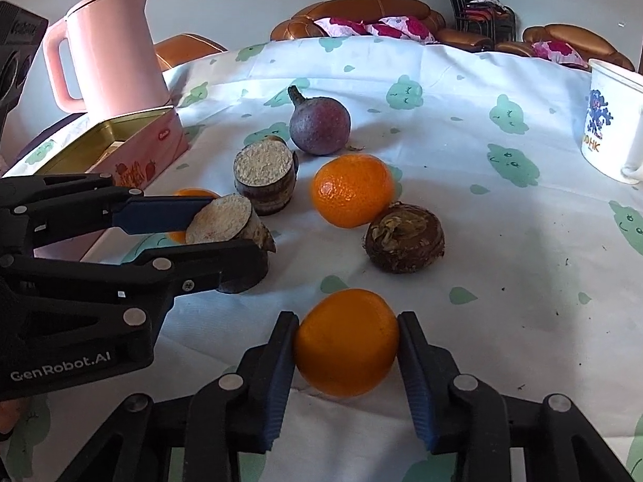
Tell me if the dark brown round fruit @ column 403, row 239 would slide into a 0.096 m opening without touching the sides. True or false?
True
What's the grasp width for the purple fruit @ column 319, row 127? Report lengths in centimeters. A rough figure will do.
Just about 5 cm.
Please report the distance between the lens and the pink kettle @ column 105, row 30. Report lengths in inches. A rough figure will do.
Approximately 11 in.
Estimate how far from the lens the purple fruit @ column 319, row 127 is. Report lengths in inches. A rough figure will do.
Roughly 9 in.
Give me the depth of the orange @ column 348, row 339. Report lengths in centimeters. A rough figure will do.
10 cm, roughly.
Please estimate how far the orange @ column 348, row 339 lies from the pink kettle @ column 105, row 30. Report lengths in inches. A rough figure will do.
I'd say 19 in.
